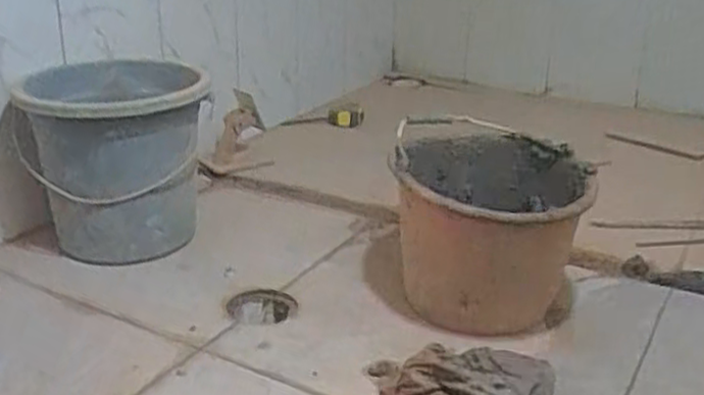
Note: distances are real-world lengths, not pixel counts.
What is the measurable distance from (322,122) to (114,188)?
3.267ft

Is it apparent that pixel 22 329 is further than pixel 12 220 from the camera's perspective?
No

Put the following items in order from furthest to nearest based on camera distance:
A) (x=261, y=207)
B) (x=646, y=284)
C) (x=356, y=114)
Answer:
(x=356, y=114), (x=261, y=207), (x=646, y=284)

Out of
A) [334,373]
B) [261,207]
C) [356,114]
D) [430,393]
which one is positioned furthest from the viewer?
[356,114]

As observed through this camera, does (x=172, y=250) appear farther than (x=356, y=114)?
No

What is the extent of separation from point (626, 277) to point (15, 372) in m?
0.925

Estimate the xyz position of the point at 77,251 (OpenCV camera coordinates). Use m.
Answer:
(-0.474, 0.093, 1.308)

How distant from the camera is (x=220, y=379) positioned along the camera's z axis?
0.996 meters

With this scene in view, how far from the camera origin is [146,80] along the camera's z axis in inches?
55.32

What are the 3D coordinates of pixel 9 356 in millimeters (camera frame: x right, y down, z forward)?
(-451, 210, 995)

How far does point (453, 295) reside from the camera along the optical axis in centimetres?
109.3

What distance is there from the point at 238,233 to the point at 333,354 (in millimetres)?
572

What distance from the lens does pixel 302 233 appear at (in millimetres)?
1462

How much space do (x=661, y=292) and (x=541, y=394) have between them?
384 millimetres

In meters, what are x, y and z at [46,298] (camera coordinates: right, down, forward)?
(-0.471, 0.156, 1.167)

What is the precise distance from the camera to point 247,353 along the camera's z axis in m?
1.029

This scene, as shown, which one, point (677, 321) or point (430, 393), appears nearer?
point (430, 393)

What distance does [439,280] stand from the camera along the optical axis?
3.592 feet

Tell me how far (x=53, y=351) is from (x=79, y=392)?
10.7 centimetres

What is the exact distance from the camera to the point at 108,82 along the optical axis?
142.1cm

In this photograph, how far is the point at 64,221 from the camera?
4.245ft

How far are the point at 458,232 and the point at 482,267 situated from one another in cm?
5.9

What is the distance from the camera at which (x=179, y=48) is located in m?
1.734
